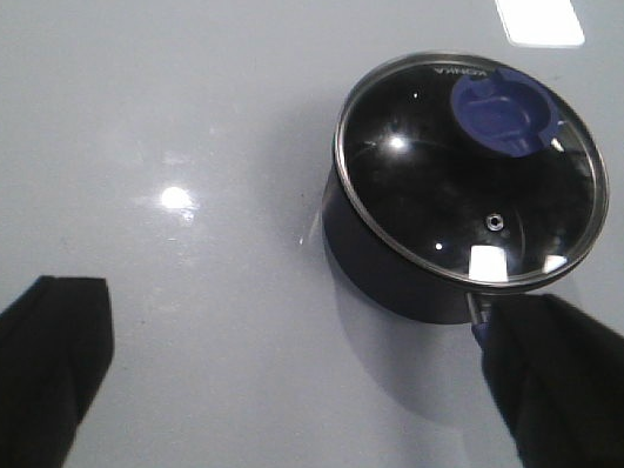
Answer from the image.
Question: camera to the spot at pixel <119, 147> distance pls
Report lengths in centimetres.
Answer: 43.5 centimetres

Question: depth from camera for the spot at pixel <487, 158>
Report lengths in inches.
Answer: 13.6 inches

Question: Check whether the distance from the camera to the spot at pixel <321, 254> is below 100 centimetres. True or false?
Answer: True

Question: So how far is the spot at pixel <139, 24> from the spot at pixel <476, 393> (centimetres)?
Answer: 39.9 centimetres

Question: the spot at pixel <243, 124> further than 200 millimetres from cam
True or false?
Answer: True

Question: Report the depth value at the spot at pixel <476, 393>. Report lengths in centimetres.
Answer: 38.9 centimetres

